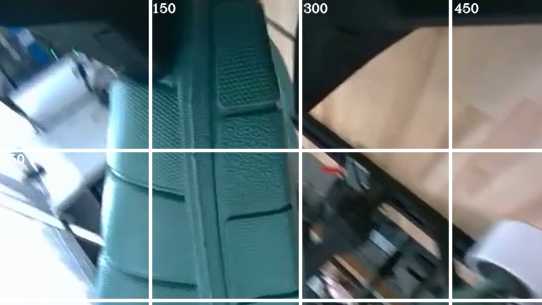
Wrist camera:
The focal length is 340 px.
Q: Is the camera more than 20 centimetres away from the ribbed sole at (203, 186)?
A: no
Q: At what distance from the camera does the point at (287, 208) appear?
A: ~8.4 centimetres
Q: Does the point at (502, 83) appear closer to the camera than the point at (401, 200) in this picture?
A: yes
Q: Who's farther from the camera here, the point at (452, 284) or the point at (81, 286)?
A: the point at (81, 286)
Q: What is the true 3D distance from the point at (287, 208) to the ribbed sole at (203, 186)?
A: ~2.1 centimetres
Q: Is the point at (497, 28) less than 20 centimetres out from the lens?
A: no
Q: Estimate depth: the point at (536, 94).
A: ~32.2 centimetres
